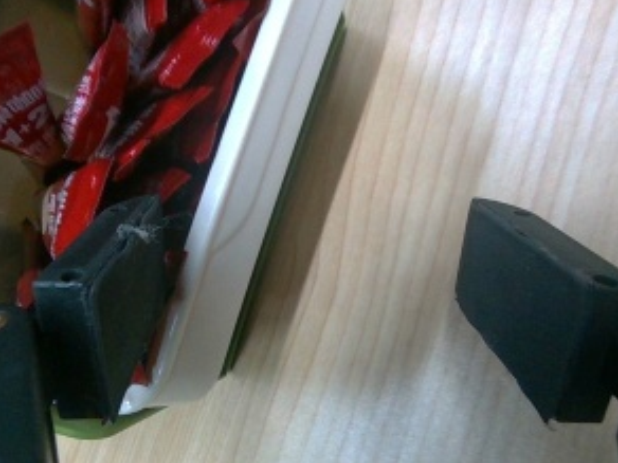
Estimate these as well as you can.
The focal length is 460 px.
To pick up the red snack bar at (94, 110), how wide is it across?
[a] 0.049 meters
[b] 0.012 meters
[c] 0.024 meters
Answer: b
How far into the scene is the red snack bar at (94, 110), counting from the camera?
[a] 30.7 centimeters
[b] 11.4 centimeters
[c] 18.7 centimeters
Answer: b
